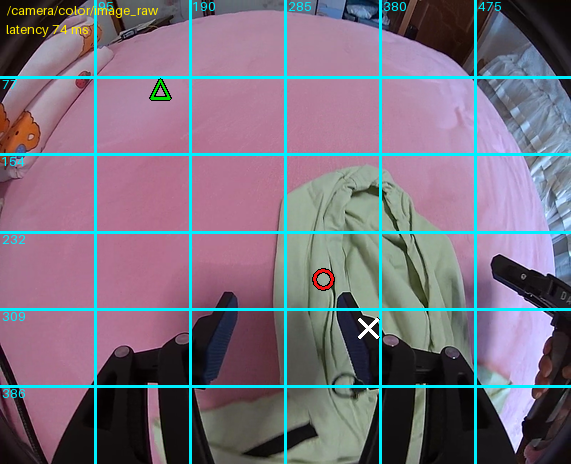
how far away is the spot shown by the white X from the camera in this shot Depth: 0.083 metres.
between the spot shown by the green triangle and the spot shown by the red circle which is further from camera That's the spot shown by the green triangle.
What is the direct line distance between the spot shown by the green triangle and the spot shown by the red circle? Around 0.510 metres, point to point.
